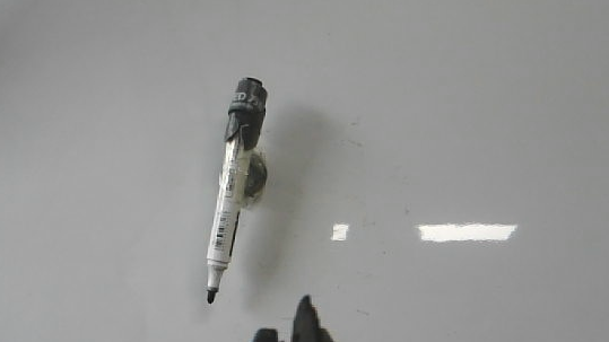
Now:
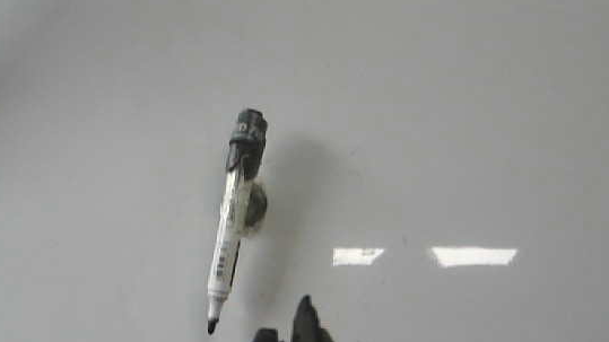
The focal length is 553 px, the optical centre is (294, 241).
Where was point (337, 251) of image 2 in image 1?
[338, 222]
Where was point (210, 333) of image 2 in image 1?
[210, 303]
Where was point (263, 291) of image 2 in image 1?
[263, 262]
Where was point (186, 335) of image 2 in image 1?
[186, 306]
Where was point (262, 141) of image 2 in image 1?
[262, 111]
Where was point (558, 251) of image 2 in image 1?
[560, 223]
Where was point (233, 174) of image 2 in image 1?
[232, 144]
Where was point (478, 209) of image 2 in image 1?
[480, 180]
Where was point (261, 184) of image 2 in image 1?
[261, 154]
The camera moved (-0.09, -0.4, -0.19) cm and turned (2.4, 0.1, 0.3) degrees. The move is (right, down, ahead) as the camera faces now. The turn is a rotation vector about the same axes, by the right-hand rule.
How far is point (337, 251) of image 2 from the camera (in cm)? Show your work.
Same point in image 1: (338, 222)
Lens distortion: small
Without the rotation = (338, 222) rotated by (-2.4, -0.1, -0.3) degrees = (337, 245)
Parallax in y = 245 - 251 = -6 px, too small to triangulate
Estimated depth ≈ 35.9 cm
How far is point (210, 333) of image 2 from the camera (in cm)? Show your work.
Same point in image 1: (210, 303)
Lens distortion: small
Without the rotation = (210, 303) rotated by (-2.4, -0.1, -0.3) degrees = (209, 327)
Parallax in y = 327 - 333 = -6 px, too small to triangulate
Estimated depth ≈ 34.0 cm
